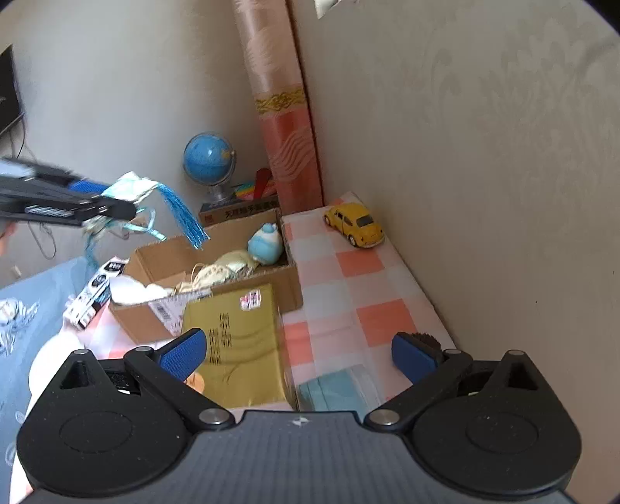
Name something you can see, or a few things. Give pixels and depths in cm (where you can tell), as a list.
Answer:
- gold box (236, 340): 23.2 cm
- blue tassel (181, 217)

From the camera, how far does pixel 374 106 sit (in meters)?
0.333

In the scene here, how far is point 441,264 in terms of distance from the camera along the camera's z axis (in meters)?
0.269

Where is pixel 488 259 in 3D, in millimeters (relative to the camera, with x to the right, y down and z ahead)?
(144, -4, 189)

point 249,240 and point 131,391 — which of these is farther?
point 249,240

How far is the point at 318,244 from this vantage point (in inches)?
16.94

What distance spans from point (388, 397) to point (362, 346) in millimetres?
63

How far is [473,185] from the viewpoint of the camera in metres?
0.187

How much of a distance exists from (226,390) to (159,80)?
126.2 cm

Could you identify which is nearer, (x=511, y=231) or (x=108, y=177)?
(x=511, y=231)

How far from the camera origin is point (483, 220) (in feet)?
0.609

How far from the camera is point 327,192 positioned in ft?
2.811

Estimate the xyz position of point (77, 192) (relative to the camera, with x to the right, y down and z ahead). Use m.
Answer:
(-0.170, -0.055, 0.166)

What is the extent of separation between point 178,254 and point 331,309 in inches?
9.37

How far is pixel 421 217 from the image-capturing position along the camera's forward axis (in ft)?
0.961

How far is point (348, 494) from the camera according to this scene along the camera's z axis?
35 millimetres

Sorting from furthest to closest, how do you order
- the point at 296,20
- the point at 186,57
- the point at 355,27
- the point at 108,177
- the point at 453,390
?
1. the point at 108,177
2. the point at 186,57
3. the point at 296,20
4. the point at 355,27
5. the point at 453,390

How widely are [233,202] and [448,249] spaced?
3.108 feet
